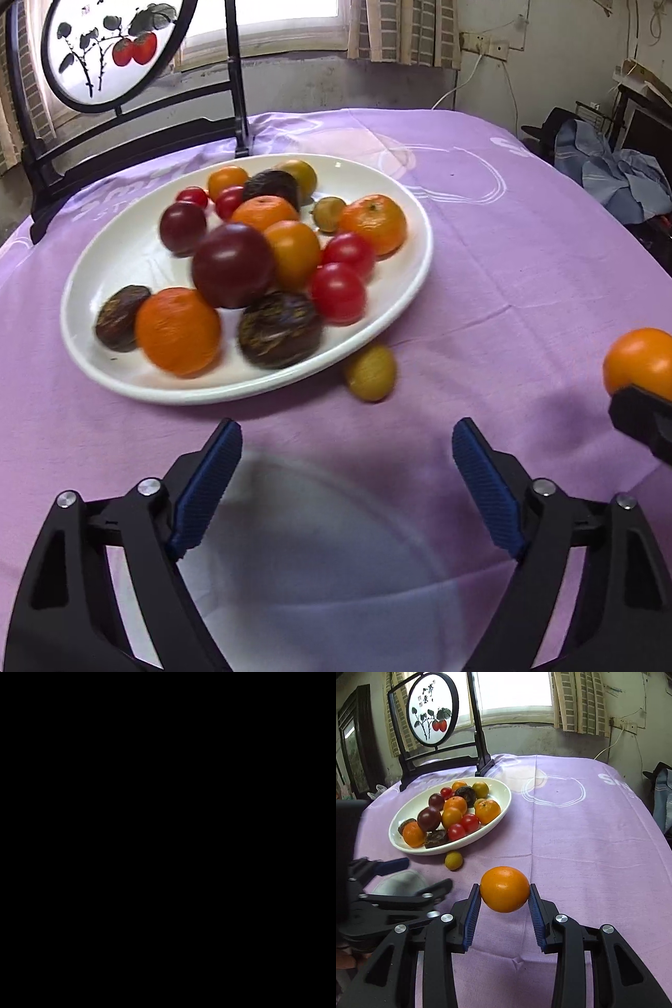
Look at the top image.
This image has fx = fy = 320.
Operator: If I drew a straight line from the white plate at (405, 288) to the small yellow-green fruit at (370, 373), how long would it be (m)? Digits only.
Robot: 0.043
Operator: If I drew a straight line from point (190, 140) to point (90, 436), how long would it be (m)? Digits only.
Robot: 0.381
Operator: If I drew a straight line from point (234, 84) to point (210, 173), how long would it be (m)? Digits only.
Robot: 0.157
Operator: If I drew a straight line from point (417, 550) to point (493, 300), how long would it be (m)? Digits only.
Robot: 0.155
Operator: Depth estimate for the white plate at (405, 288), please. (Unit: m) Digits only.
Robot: 0.147
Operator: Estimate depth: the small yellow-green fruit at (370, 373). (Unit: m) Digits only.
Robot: 0.138
